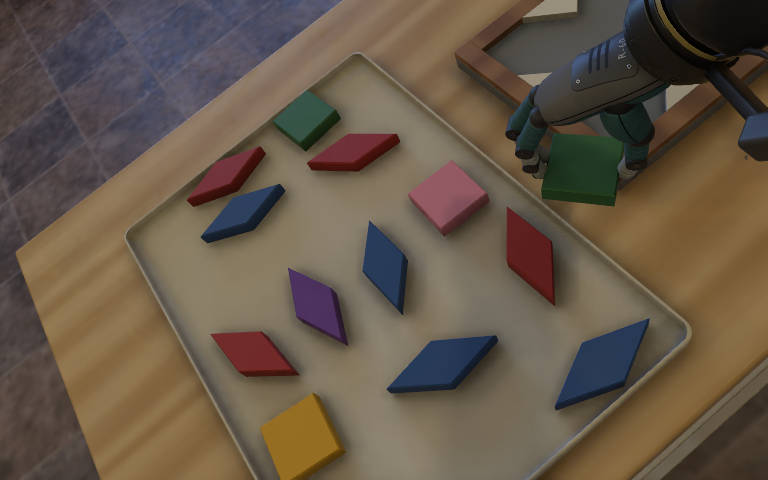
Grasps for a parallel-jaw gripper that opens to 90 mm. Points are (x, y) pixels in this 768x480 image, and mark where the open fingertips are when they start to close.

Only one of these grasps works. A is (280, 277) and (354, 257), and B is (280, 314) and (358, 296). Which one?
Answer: B

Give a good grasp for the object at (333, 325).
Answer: [[289, 319], [350, 297]]

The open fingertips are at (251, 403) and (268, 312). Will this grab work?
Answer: Yes

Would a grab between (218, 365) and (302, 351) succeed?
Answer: Yes

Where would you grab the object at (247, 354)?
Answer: [[251, 389], [263, 324]]

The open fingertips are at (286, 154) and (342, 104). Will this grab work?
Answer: Yes

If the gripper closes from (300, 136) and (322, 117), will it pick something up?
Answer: No

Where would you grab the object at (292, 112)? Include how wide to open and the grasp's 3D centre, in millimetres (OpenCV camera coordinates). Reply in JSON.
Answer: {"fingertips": [[283, 147], [333, 101]], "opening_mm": 73, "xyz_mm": [-80, -122, 649]}

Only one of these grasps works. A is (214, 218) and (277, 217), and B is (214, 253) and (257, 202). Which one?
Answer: A

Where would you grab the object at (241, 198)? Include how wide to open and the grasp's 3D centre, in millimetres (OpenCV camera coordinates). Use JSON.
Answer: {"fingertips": [[217, 212], [256, 243]], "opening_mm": 66, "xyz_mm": [-146, -12, 609]}

